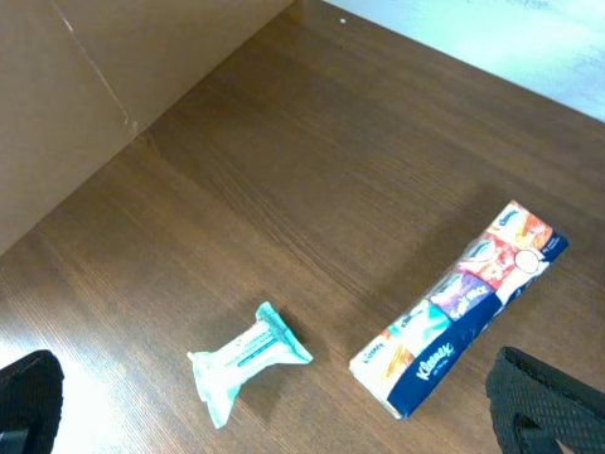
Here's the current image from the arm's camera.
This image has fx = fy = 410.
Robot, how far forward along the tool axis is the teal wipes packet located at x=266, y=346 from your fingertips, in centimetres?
26.6
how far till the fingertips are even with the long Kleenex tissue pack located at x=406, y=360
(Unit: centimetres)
23.5
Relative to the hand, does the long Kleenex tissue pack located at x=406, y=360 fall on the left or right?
right
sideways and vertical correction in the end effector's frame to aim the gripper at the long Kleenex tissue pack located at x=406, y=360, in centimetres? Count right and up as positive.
11.4, -22.3
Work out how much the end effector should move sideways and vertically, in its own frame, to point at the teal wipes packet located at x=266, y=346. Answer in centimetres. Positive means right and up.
-2.6, -23.4
